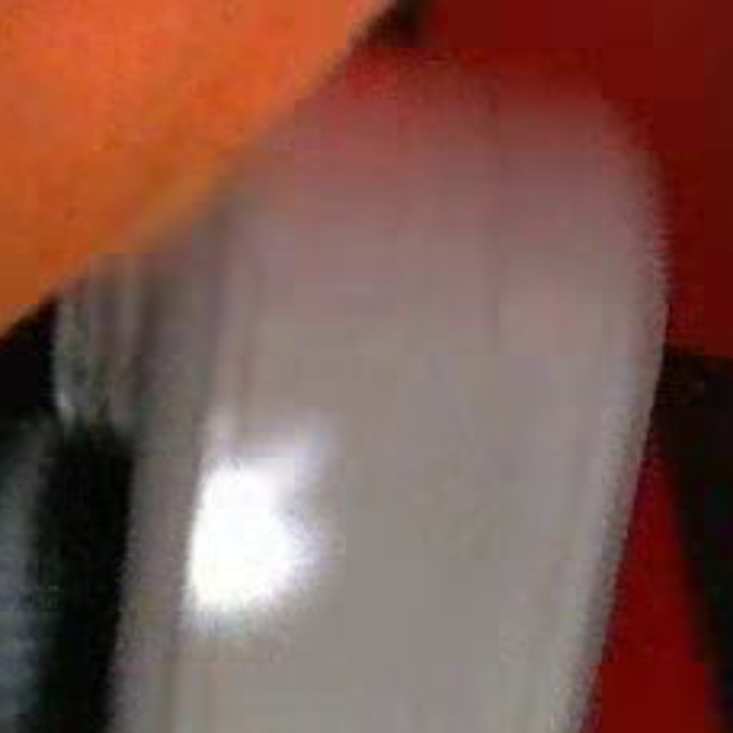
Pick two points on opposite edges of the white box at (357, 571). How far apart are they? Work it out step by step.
Physical size ≈ 2.6 cm
Opposite edges: (129, 571), (616, 571)
Size in pixels = 616 − 129 = 487 px
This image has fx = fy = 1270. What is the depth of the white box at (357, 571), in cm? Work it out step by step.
Depth = focal length × physical size ÷ size in pixels = 1270 × 2.6 ÷ 487 = 6.8 cm
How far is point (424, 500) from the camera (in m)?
0.066
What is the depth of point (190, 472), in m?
0.064
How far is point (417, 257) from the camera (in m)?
0.065
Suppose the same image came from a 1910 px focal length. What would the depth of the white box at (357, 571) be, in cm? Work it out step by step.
Depth = focal length × physical size ÷ size in pixels = 1910 × 2.6 ÷ 487 = 10.2 cm
